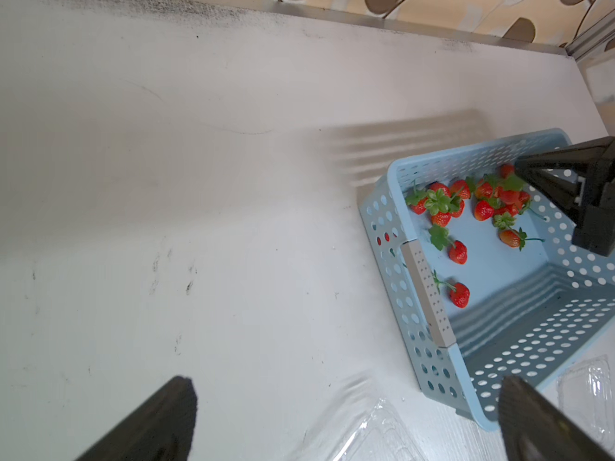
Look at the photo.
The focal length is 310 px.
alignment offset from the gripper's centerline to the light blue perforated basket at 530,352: Right: 7.3 inches and down: 6.7 inches.
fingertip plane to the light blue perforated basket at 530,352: 6.2 inches.
